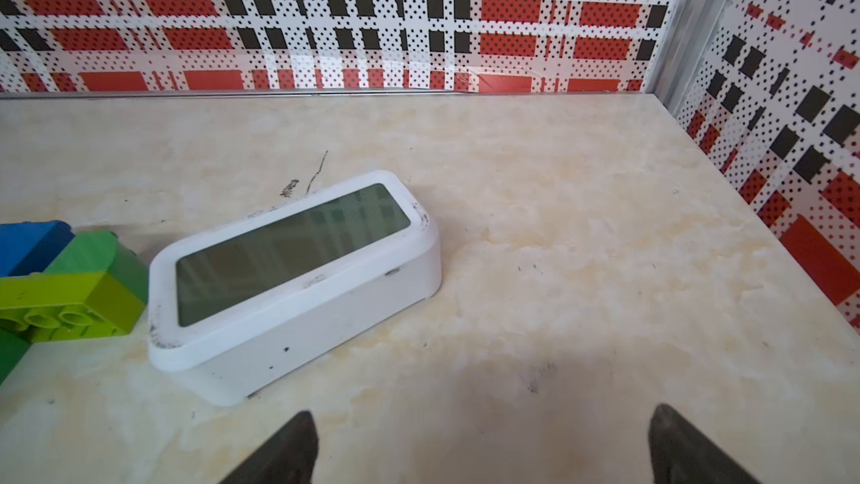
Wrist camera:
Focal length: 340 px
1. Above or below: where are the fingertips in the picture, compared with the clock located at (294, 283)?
below
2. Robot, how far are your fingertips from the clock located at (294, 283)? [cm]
about 10.9 centimeters
